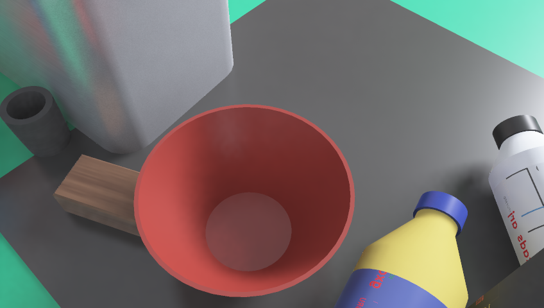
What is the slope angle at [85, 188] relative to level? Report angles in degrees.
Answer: 0
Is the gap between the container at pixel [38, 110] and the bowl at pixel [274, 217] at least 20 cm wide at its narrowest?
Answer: no
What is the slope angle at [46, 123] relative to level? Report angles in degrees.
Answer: 89
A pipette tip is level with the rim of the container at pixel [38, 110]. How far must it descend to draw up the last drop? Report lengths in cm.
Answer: 4
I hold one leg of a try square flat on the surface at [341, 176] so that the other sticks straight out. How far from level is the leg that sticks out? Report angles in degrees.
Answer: 25
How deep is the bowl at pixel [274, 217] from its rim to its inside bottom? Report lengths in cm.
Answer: 6
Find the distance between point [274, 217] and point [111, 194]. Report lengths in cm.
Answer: 11
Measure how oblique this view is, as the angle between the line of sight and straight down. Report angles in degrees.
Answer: 35
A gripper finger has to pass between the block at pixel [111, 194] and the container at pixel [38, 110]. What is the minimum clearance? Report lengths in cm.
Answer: 3
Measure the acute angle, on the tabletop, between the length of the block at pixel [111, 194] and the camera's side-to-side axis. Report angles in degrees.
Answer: 19
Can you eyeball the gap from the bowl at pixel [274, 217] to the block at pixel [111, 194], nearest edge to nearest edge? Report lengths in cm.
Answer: 2
